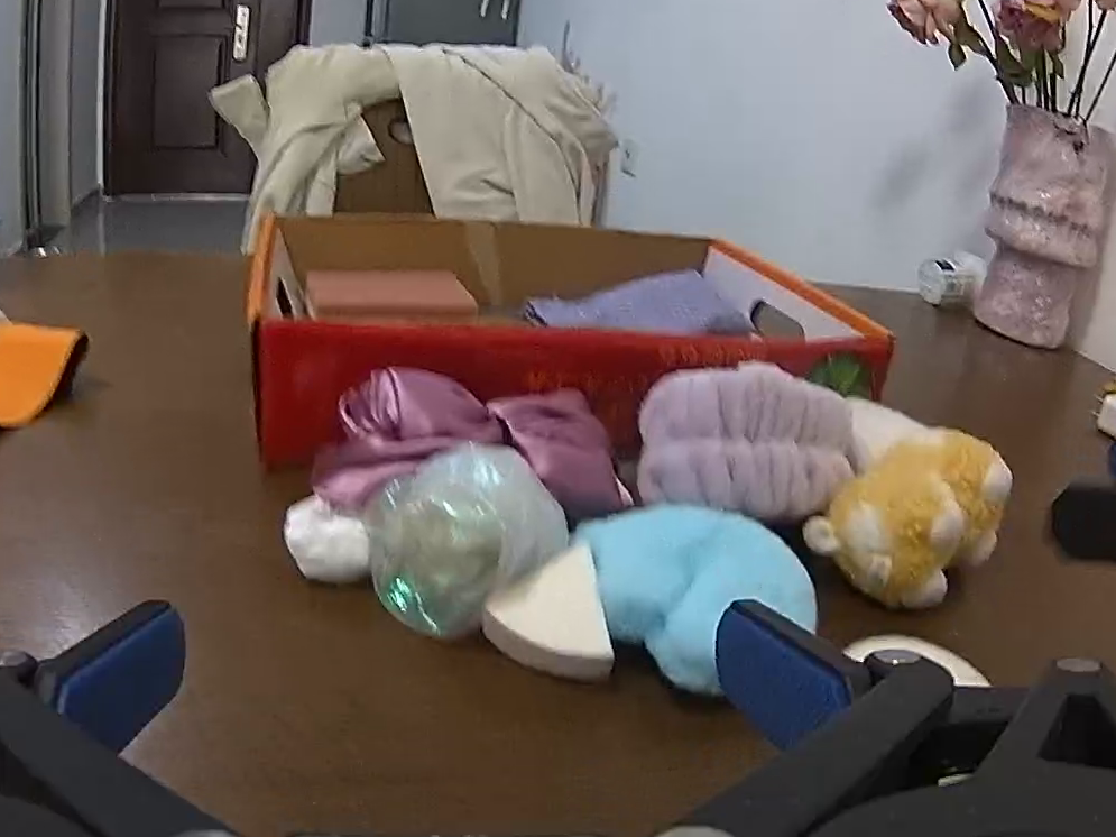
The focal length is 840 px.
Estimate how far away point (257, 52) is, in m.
4.36
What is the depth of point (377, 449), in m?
0.31
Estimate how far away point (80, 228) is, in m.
3.83
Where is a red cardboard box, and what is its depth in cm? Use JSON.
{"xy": [547, 373], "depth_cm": 36.4}
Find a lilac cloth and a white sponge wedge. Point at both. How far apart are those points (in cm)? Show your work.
Lilac cloth: pixel (637, 305), depth ≈ 54.0 cm
White sponge wedge: pixel (553, 619), depth ≈ 25.0 cm
Offset in the image plane ≈ 15.8 cm
Depth offset = 54.0 - 25.0 = 29.0 cm
Straight-line distance = sqrt(offset in the image plane^2 + depth offset^2) = sqrt(15.8^2 + 29.0^2) = 33.0 cm
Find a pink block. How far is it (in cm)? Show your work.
Location: (390, 294)
Edges: (305, 296), (471, 294)
Size in pixels = sqrt((471 - 305)^2 + (296 - 294)^2) = 166 px
Physical size ≈ 10.3 cm
Distance from the camera = focal length * physical size / size in pixels = 840 * 10.3 / 166 = 52.1 cm
